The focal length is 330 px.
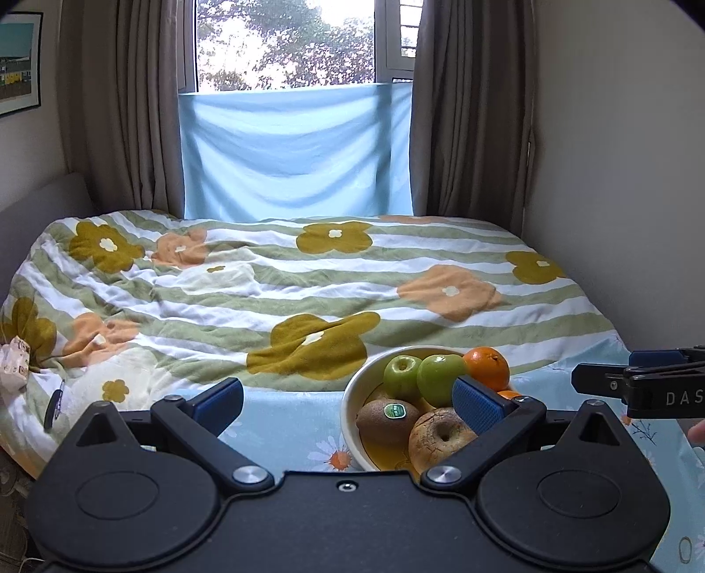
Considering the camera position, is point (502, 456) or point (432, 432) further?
point (432, 432)

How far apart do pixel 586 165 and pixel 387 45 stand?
3.287ft

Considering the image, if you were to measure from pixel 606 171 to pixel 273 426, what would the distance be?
120.9cm

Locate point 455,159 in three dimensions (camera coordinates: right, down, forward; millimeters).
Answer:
(484, -650, 1306)

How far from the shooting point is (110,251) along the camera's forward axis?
3.095 feet

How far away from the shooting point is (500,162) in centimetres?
130.2

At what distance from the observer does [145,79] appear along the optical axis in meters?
0.958

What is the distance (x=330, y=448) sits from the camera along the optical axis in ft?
1.051

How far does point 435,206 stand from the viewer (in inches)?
58.66

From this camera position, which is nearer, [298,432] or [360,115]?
[298,432]

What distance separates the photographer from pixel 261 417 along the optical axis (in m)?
0.352

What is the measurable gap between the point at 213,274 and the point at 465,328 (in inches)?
29.32

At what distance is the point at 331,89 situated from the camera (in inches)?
49.31

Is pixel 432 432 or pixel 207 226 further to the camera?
pixel 207 226

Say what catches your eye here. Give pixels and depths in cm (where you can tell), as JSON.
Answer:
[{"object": "small patterned packet", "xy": [16, 364]}, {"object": "cream bowl", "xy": [353, 397], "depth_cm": 34.3}, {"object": "flowered striped duvet", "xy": [309, 273], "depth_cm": 95.9}, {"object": "brownish speckled apple", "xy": [441, 437], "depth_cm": 26.5}, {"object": "sticker", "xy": [396, 411], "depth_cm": 30.7}, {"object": "daisy cloth", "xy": [287, 423], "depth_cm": 34.6}]

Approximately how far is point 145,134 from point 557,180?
1.774 m

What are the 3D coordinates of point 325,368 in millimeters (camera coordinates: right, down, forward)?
(-44, 125, 652)

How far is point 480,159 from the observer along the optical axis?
4.220 feet
